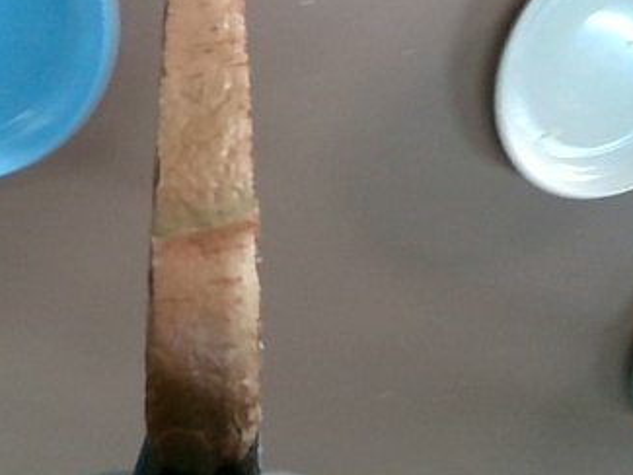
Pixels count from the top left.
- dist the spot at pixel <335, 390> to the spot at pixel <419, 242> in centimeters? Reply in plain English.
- Approximately 14.9cm.
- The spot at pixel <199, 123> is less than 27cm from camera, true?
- Yes
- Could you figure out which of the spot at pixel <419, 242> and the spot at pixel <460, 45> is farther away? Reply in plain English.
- The spot at pixel <419, 242> sits farther back.
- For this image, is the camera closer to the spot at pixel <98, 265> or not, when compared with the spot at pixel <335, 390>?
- Yes
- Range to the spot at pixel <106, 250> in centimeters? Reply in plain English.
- About 51.1cm from the camera.
